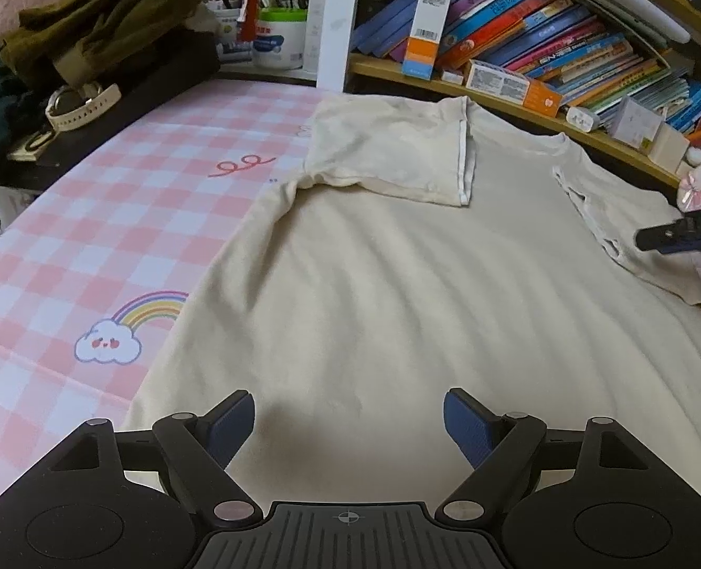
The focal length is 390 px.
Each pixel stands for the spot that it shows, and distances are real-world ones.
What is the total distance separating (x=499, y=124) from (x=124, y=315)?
1.587ft

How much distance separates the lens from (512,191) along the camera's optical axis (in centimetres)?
35.8

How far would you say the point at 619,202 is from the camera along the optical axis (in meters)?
0.403

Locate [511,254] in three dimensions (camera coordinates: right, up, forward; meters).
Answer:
(0.122, 0.024, 0.281)

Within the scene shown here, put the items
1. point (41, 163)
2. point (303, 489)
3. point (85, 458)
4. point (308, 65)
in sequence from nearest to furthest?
point (85, 458)
point (303, 489)
point (41, 163)
point (308, 65)

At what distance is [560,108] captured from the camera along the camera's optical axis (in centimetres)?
50.9

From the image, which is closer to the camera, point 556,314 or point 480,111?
point 556,314

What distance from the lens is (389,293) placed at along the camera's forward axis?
0.235 m

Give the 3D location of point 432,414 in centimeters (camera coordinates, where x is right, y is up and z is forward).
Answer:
(4.0, -6.3, 18.2)

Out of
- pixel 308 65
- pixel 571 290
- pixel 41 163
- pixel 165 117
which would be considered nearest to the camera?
pixel 571 290

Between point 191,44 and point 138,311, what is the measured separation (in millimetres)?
452

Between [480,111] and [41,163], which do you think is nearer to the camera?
[41,163]

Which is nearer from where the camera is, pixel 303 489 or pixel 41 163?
pixel 303 489

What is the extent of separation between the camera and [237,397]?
4.90 inches

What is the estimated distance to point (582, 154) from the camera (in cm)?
46.2

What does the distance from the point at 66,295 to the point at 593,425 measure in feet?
0.891

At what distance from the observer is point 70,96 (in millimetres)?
329

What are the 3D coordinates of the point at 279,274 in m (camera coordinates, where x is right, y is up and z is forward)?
(-0.043, 0.006, 0.235)

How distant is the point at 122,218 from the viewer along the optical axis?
25.6cm

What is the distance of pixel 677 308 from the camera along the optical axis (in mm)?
275

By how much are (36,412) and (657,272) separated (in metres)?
0.507

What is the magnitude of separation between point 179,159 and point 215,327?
0.683ft

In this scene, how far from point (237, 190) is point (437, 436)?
231 mm
